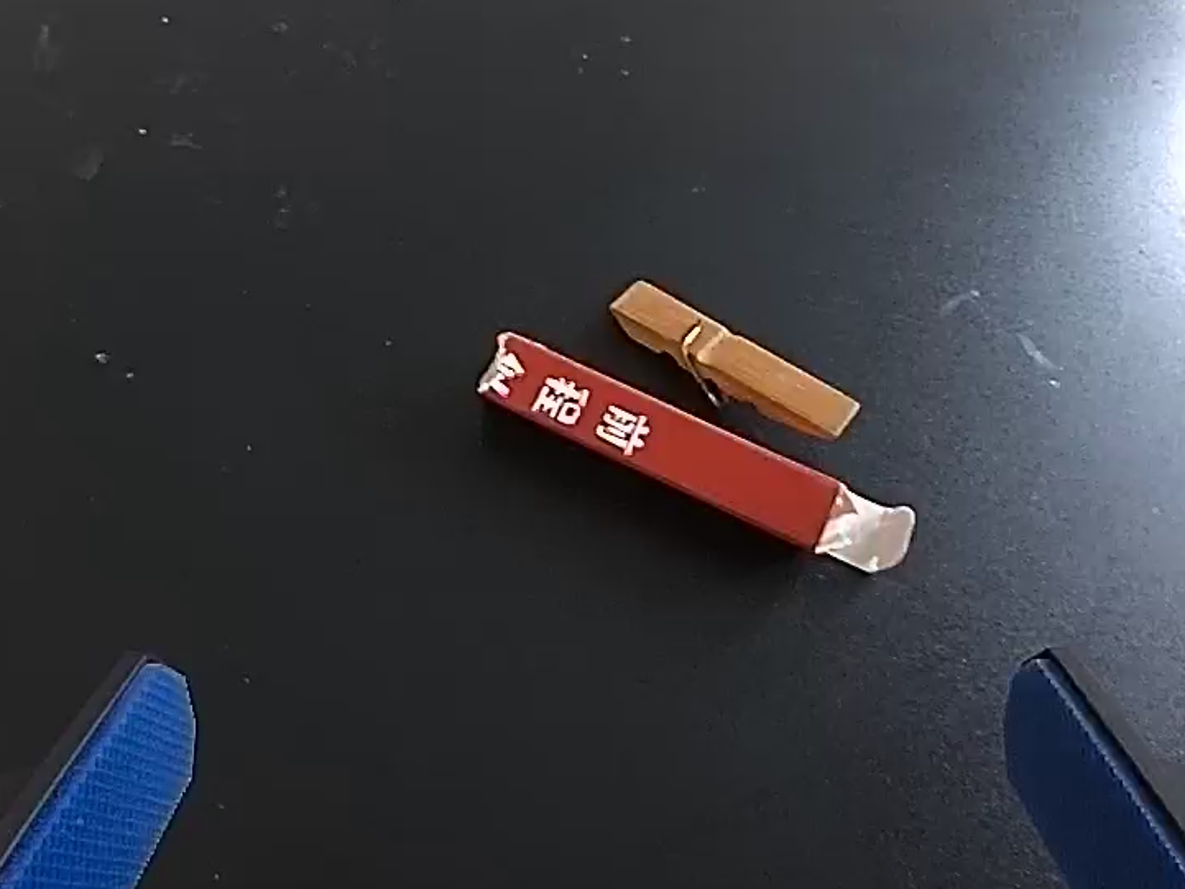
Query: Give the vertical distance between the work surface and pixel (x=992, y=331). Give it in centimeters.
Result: 0.0
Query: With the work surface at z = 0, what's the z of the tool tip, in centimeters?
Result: 6.1
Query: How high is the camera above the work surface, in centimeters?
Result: 18.9
